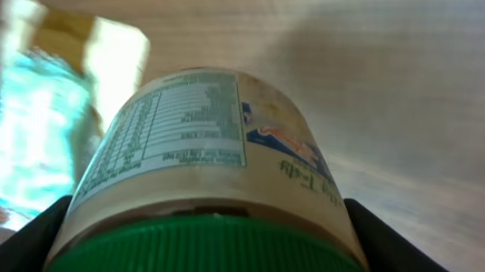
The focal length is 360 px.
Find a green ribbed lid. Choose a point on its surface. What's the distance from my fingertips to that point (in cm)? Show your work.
Where the fingertips would meet: at (218, 217), depth ≈ 9.5 cm
Green ribbed lid: at (211, 251), depth ≈ 5.7 cm
Forward = object depth − fingertip depth = 5.7 − 9.5 = -3.8 cm
Right of the fingertips ≈ -0.1 cm
Down from the fingertips ≈ -0.8 cm
Straight-line distance = √(forward² + right² + down²) = √((-3.8)² + (-0.1)² + (-0.8)²) = 3.9 cm
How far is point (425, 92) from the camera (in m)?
0.197
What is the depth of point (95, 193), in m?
0.075
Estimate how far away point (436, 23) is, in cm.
18.9
